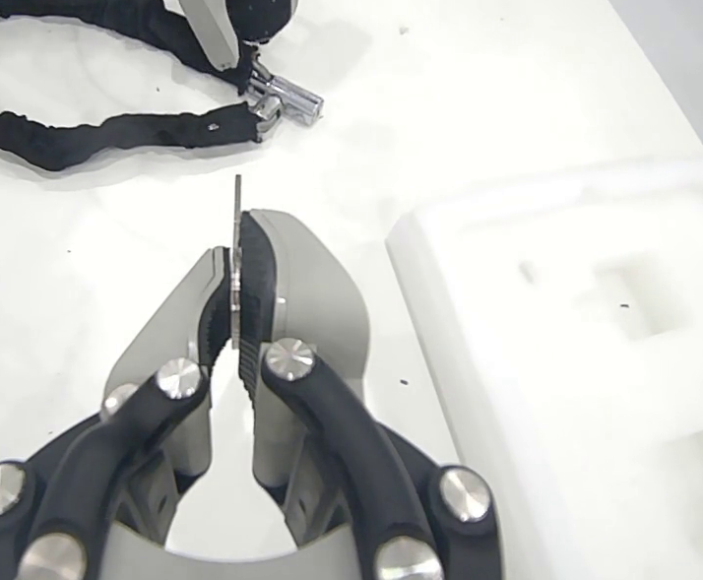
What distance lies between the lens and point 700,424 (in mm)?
248

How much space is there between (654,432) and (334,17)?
0.320 m

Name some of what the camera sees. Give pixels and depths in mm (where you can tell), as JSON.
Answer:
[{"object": "chain", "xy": [30, 3]}, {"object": "lock", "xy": [287, 96], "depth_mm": 288}, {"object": "key", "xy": [236, 222]}, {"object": "foam tray", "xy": [522, 192], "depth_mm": 264}]

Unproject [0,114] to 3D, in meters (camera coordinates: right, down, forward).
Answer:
(-0.206, -0.102, 0.232)

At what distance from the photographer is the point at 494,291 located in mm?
244

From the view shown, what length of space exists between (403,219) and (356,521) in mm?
201

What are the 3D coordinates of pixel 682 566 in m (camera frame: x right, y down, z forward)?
(0.137, 0.115, 0.224)

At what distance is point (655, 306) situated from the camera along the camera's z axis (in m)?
0.266

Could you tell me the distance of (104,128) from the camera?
0.248 m

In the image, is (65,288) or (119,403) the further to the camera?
(65,288)

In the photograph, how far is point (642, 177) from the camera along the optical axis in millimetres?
285

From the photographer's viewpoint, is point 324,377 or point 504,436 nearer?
point 324,377

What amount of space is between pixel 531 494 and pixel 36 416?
0.226 m

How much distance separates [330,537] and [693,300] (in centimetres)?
26.9

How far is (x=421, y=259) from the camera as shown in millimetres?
243

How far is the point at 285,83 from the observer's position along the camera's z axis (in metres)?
0.289

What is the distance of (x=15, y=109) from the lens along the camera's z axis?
25.7 cm
